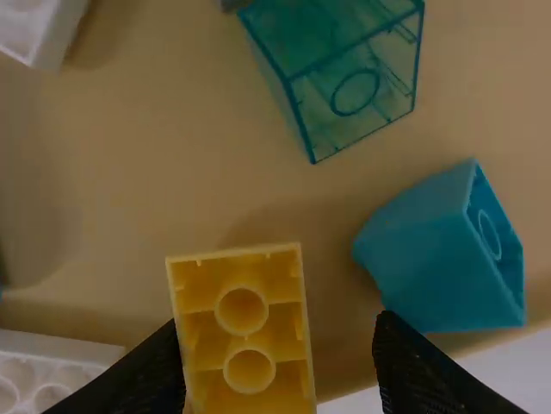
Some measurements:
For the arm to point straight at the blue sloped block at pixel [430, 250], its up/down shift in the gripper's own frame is 1 in up.
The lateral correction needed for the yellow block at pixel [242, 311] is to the left.
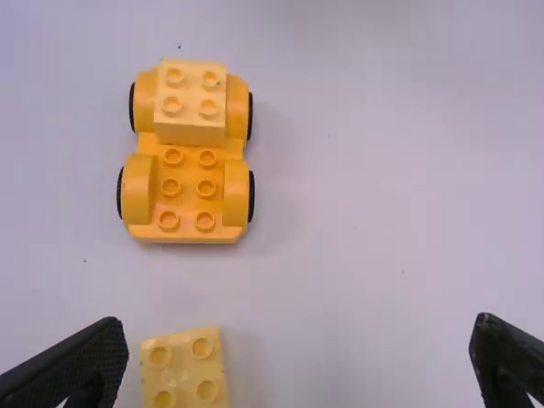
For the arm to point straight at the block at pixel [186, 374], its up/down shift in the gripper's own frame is 2 in down.
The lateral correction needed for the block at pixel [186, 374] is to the left.
